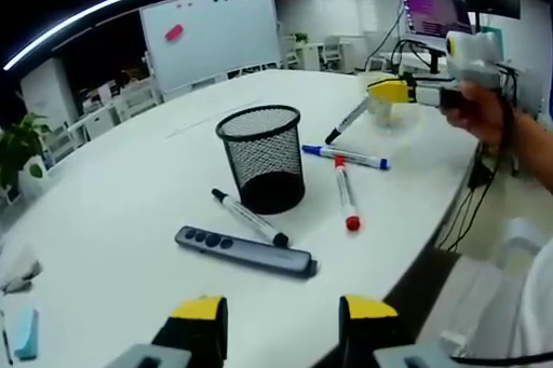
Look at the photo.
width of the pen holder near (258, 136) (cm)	7.3
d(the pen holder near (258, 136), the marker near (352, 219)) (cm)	11.8
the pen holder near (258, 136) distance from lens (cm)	19.5
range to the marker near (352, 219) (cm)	21.2
